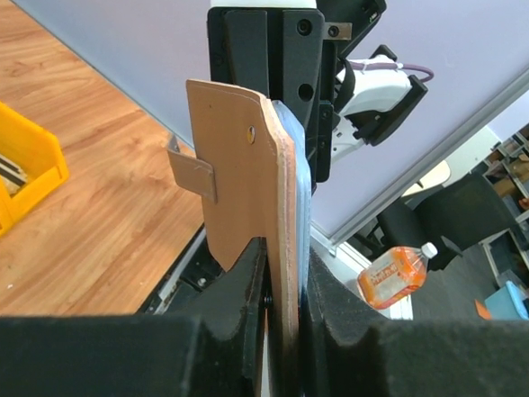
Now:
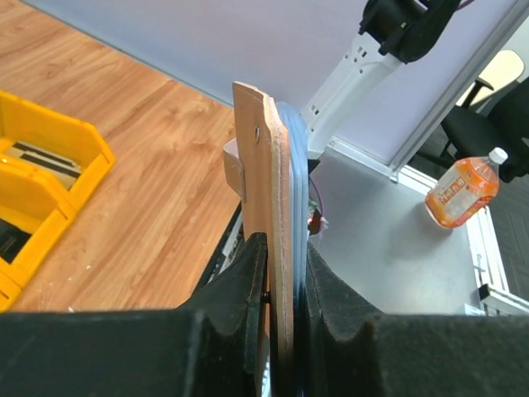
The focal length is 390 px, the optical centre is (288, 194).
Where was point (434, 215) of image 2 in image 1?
[364, 294]
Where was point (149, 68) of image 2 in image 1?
[120, 93]
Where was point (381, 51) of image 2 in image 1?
[356, 135]
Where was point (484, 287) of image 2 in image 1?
hidden
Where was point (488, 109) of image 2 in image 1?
[414, 203]
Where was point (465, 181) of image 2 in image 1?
[397, 267]
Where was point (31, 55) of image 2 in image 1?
[0, 48]
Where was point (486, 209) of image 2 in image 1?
[408, 297]
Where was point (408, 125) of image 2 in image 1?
[355, 205]
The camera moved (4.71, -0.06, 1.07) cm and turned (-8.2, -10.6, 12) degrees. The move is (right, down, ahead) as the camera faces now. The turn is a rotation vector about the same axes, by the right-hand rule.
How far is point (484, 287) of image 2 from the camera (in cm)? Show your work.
Same point in image 1: hidden, so can't triangulate
Estimated depth ~ 77.9 cm
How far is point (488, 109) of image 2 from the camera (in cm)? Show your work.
Same point in image 1: (414, 203)
Lens distortion: small
Without the rotation = (414, 203) rotated by (8.2, 10.6, -12) degrees = (494, 108)
Disparity in x = 494 - 488 = 6 px, too small to triangulate
Estimated depth ~ 255.1 cm
